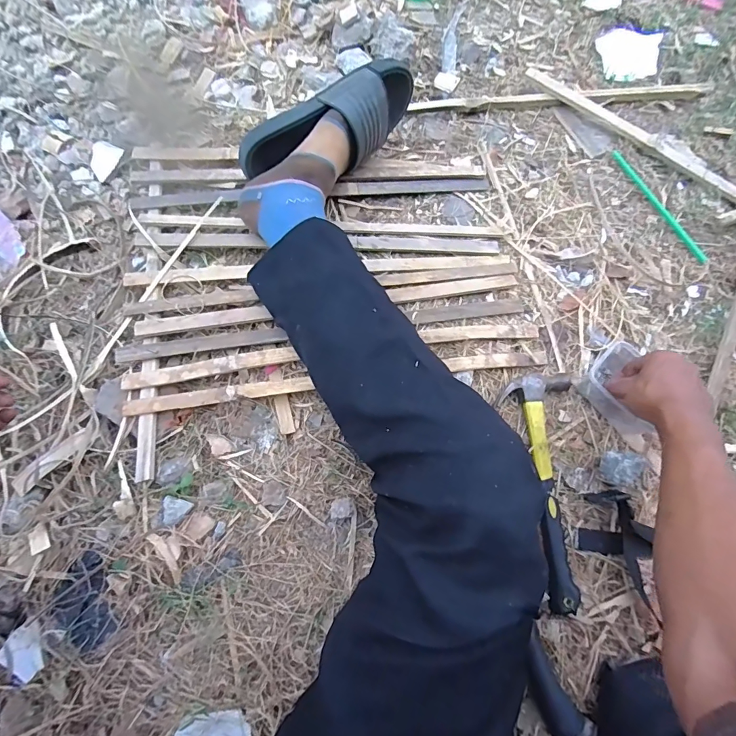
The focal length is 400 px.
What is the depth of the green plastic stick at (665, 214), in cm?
59.8
